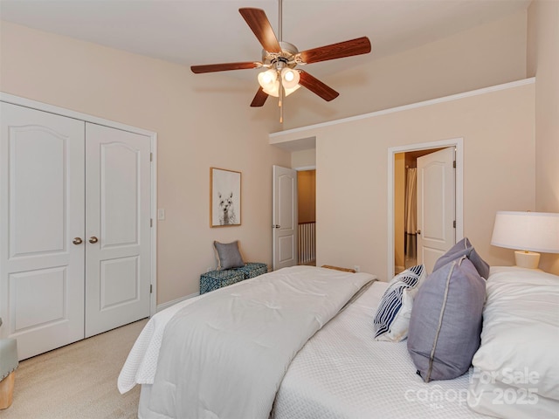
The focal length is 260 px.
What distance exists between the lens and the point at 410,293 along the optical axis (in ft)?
4.29

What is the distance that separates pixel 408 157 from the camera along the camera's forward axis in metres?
5.21

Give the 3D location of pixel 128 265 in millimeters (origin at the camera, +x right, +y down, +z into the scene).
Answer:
(-1624, 607, 2822)

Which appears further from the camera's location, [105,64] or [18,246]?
[105,64]

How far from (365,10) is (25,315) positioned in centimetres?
411

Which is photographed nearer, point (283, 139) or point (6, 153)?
point (6, 153)

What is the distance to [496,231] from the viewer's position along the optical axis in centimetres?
205

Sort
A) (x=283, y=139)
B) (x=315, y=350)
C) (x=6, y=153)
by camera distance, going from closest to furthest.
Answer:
(x=315, y=350) < (x=6, y=153) < (x=283, y=139)

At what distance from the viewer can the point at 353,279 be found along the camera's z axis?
6.60 ft

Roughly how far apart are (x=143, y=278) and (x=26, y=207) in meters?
1.25

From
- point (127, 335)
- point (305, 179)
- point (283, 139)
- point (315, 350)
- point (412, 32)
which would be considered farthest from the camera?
point (305, 179)

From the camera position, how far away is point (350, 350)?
1.11m

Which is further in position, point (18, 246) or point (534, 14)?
point (534, 14)

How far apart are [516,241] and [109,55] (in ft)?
12.9

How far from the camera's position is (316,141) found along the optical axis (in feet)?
12.9

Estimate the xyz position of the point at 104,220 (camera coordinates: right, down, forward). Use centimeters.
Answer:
(-175, 11, 262)

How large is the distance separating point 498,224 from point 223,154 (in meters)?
3.18

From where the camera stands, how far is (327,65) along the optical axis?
3799 mm

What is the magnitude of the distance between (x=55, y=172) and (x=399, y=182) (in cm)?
461

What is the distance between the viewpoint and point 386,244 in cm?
333

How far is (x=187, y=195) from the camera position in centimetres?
334

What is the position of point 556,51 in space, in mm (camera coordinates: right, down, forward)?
(2075, -1180, 1960)

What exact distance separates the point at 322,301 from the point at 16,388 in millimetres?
2200
